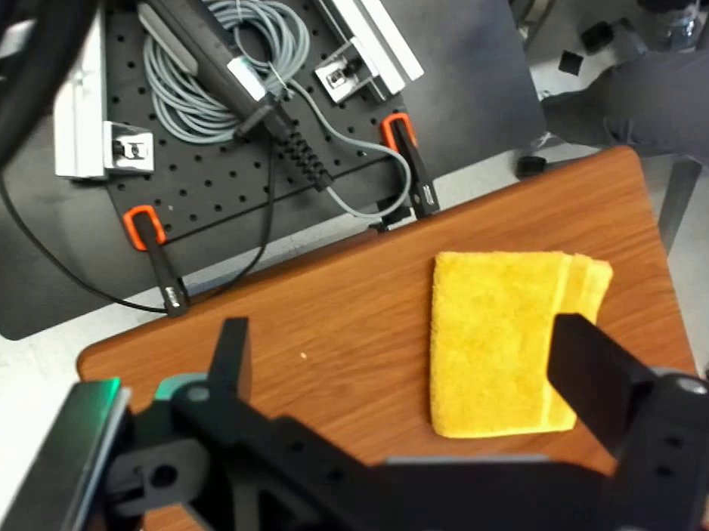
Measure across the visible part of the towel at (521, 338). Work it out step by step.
Physical span ~ 17.5 cm
Edge pixels: (521, 253), (521, 433)
Span in pixels = 433 - 253 = 180 px
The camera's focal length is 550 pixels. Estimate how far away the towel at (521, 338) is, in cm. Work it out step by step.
Depth = focal length * physical span / span in pixels = 550 * 17.5 / 180 = 53.5 cm
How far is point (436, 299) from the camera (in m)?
0.525
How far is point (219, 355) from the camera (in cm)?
13.2
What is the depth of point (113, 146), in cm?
50.0
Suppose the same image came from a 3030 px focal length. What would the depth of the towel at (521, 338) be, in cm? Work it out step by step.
Depth = focal length * physical span / span in pixels = 3030 * 17.5 / 180 = 294.6 cm
